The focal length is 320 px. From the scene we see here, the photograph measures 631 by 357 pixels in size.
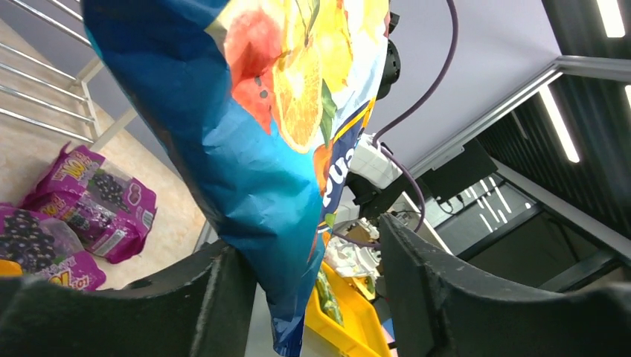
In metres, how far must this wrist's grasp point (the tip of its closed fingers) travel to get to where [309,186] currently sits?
0.057

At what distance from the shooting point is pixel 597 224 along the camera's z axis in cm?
389.6

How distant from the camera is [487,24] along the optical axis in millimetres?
765

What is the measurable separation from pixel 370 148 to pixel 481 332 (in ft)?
1.470

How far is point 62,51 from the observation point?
67.1cm

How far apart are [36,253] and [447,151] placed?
2.863 ft

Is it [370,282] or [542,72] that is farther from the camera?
[370,282]

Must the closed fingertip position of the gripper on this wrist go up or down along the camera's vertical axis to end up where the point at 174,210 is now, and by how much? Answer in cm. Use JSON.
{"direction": "down", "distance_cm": 4.8}

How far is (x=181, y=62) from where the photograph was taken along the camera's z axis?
0.061m

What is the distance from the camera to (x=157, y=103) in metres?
0.064

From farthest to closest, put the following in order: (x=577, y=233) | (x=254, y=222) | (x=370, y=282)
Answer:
(x=577, y=233) > (x=370, y=282) > (x=254, y=222)

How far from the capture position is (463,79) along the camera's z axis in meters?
0.823

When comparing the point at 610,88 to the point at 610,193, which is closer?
the point at 610,88

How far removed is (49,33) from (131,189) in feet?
1.445

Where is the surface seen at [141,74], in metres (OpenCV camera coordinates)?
(-0.035, -0.020, 0.061)

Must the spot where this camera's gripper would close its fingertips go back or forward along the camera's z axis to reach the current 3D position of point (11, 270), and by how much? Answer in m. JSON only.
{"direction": "forward", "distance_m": 0.128}

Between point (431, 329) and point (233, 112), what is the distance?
0.069 m

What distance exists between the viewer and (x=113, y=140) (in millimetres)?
660

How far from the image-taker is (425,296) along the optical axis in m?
0.082

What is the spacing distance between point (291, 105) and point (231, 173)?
0.090 ft

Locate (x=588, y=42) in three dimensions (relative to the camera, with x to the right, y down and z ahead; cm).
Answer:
(230.5, -117.7, 273.4)

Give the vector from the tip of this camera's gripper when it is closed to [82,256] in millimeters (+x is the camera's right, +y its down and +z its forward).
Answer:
(-281, 72, 226)

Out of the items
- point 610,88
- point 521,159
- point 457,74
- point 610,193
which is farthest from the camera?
point 521,159

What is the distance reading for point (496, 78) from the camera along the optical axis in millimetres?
829

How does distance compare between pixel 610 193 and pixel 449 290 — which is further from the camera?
pixel 610 193

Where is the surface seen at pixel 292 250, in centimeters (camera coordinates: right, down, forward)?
(-0.8, 2.1, 9.5)
